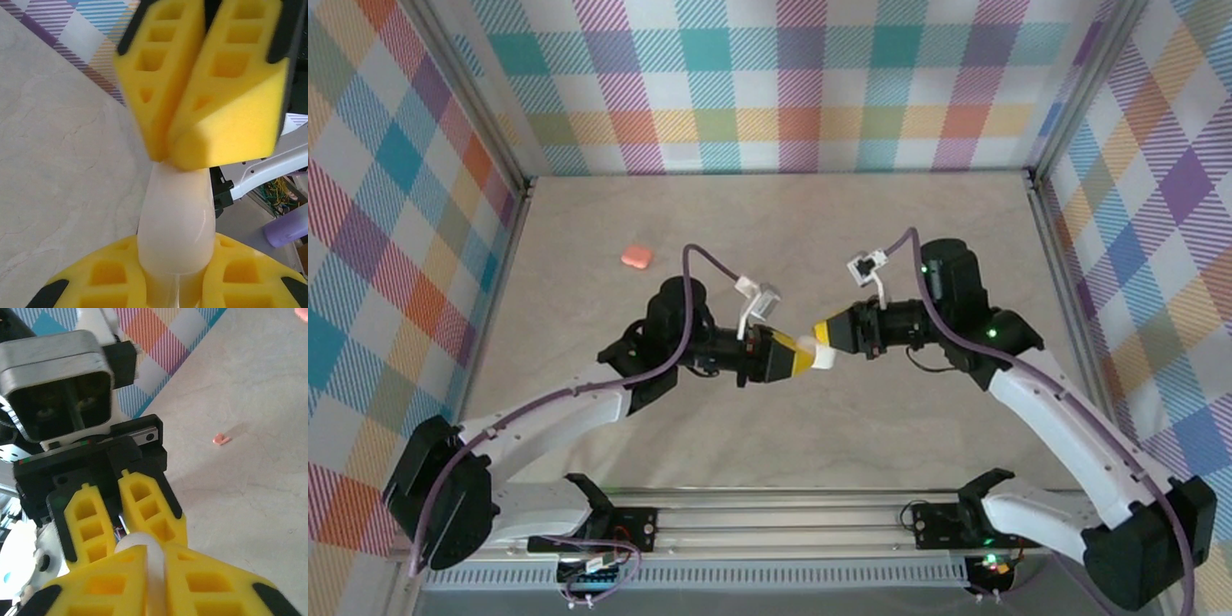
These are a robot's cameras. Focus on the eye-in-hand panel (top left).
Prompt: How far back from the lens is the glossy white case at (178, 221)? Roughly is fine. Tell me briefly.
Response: The camera sees the glossy white case at (178, 221) at a depth of 0.06 meters.

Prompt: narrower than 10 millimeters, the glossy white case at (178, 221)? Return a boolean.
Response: False

